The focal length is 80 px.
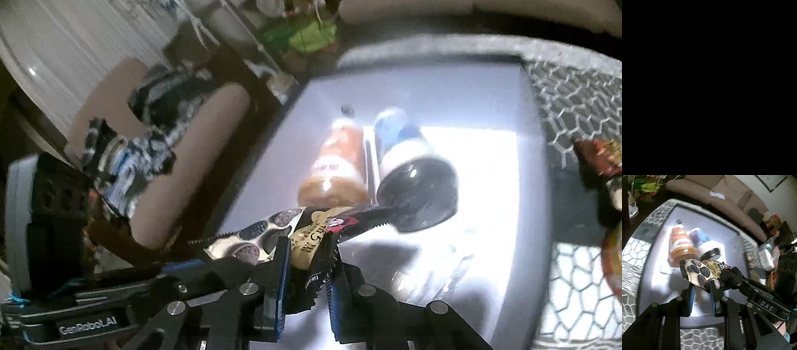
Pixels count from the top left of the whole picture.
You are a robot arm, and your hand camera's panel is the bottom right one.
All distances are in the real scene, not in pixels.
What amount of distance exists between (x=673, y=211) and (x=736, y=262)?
29.7 cm

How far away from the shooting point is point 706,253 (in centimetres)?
25.2

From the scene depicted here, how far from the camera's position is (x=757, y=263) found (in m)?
0.586

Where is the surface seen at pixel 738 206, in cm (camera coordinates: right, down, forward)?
(57.7, -105.1, 122.9)

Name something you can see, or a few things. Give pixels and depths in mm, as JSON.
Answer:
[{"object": "orange bottle", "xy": [681, 245], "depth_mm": 207}, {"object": "cookie packet", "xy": [701, 272], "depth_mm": 139}, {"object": "grey container", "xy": [729, 250], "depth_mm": 375}, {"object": "white jar", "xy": [707, 246], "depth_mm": 258}]

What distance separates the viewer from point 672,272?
0.236 meters

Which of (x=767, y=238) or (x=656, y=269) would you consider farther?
(x=767, y=238)

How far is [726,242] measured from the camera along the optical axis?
1.318ft

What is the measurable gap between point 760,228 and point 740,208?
55.0 centimetres

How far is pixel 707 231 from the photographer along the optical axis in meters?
0.337

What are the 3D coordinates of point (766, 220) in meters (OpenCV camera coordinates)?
(1.569, -1.108, 1.618)

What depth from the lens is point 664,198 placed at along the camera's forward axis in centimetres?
72.4

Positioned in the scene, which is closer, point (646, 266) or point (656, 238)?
point (646, 266)

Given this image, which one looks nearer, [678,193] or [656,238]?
[656,238]

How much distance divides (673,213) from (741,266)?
0.306 metres

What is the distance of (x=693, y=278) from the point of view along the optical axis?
11.6cm

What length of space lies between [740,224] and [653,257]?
3.930 feet

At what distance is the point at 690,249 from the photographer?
0.215 metres
